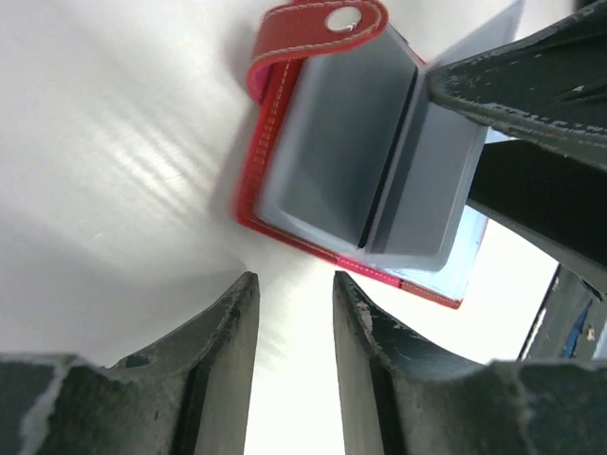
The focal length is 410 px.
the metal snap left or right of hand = Right
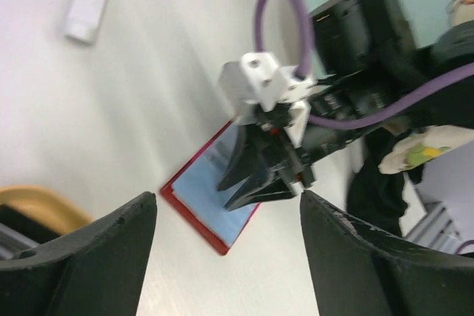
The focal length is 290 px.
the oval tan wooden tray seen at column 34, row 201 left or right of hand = Left
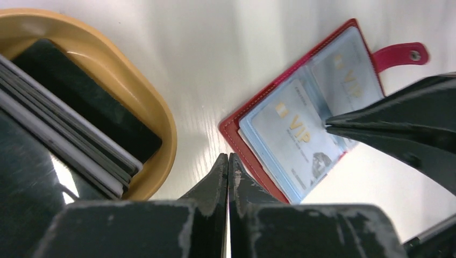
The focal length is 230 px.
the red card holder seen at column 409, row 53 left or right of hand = Right
